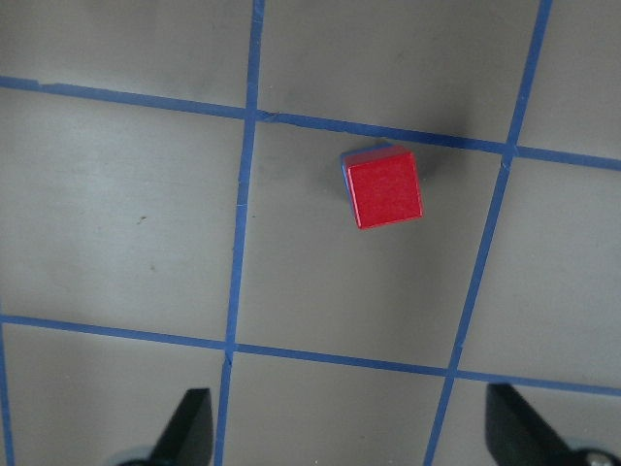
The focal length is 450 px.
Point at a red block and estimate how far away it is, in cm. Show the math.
Pixel: (380, 174)
Edge pixels: (348, 192), (417, 177)
Size in pixels = sqrt((417 - 348)^2 + (192 - 177)^2) = 71 px
Physical size: about 5.1 cm
Depth = focal length * physical size / size in pixels = 450 * 5.1 / 71 = 32.3 cm
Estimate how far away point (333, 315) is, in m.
0.466
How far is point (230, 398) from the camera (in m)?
0.498
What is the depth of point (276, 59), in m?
0.392
